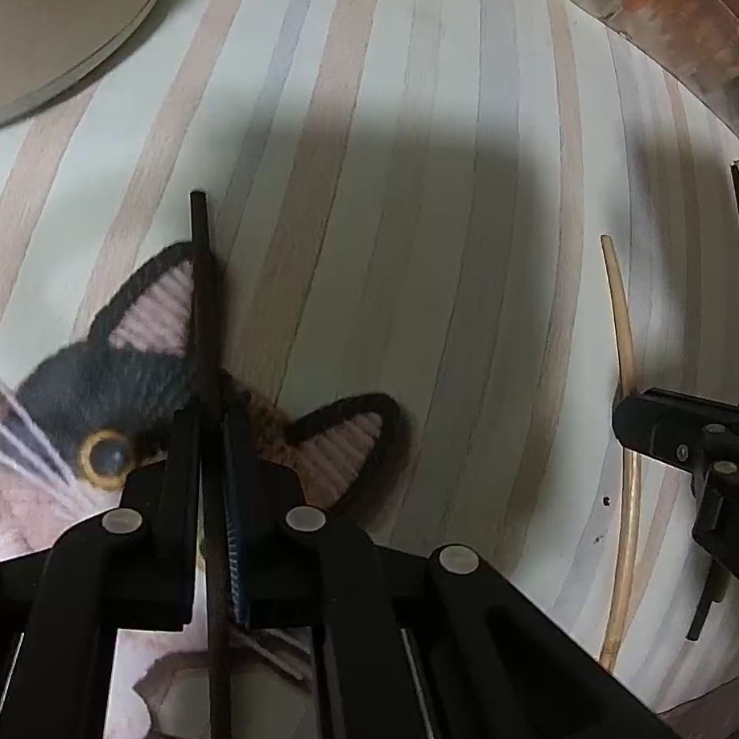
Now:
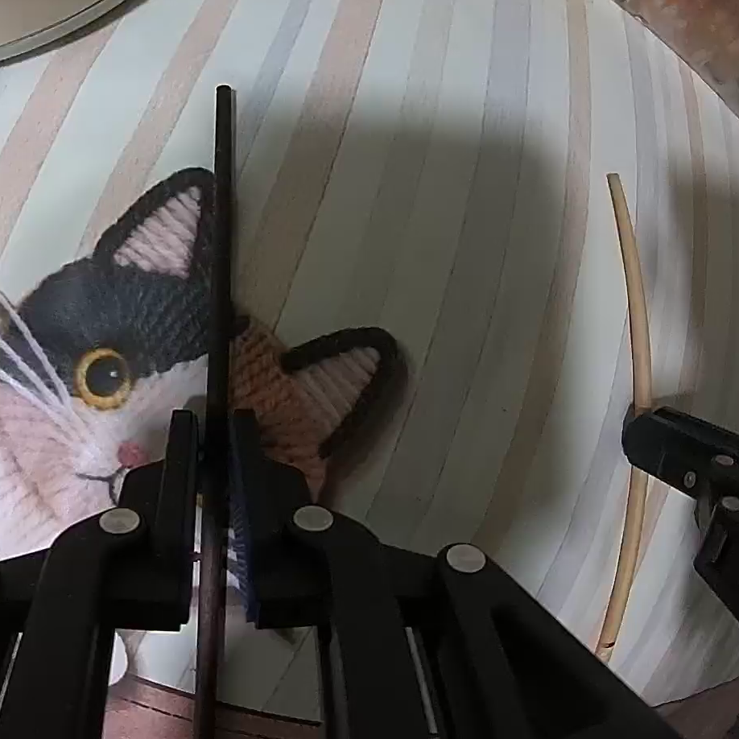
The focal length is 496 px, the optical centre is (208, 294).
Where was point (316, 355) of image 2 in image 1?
[320, 425]
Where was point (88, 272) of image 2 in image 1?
[83, 355]
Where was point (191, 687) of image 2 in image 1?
out of view
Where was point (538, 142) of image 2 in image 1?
[532, 180]
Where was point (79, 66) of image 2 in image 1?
[60, 133]
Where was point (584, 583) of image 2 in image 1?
[595, 608]
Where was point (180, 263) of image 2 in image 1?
[177, 341]
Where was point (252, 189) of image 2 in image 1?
[246, 258]
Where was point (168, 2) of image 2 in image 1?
[147, 57]
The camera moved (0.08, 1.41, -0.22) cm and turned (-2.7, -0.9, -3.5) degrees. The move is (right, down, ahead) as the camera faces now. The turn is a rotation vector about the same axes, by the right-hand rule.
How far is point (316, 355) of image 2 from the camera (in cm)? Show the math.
Same point in image 1: (320, 425)
Lens distortion: small
Without the rotation = (320, 425) rotated by (2.7, 0.9, 3.5) degrees = (319, 407)
Shift in y = 407 - 355 = 52 px
Pixels from centre = 407 - 294 = 113 px
Depth = (focal length * move down - pixels from centre * move ahead) / shift = (496 * 1.41 - 113 * (-0.22)) / 52 = (699.36 - (-24.86)) / 52 = 724.22 / 52 = 13.9 cm
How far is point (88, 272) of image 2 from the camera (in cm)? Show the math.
Same point in image 1: (83, 355)
Lens distortion: small
Without the rotation = (83, 355) rotated by (2.7, 0.9, 3.5) degrees = (89, 324)
Shift in y = 324 - 272 = 52 px
Pixels from centre = 324 - 294 = 30 px
Depth = (focal length * move down - pixels from centre * move ahead) / shift = (496 * 1.41 - 30 * (-0.22)) / 52 = (699.36 - (-6.6)) / 52 = 705.96 / 52 = 13.6 cm
